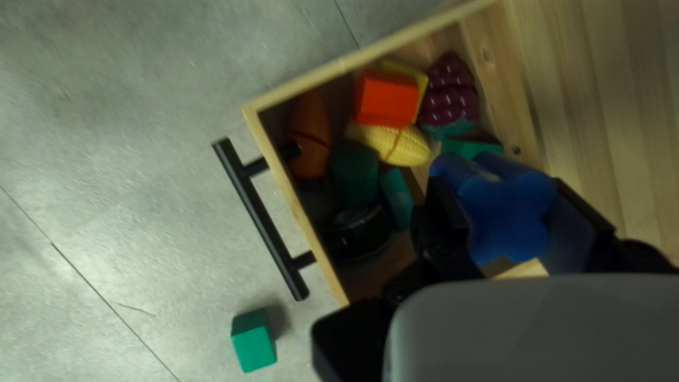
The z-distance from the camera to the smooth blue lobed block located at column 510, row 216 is 136 mm.
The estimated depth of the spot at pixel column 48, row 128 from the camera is 296 mm.
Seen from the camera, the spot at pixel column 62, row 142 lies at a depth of 300 mm.
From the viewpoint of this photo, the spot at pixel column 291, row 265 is 272 mm away.
